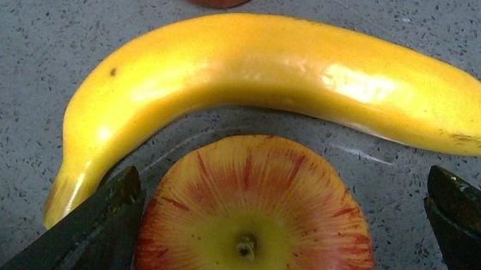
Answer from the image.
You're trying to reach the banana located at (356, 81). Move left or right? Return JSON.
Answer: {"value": "right"}
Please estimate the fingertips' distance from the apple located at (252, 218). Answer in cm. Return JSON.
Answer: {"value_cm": 1.8}
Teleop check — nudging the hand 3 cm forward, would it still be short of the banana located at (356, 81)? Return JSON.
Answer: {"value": true}
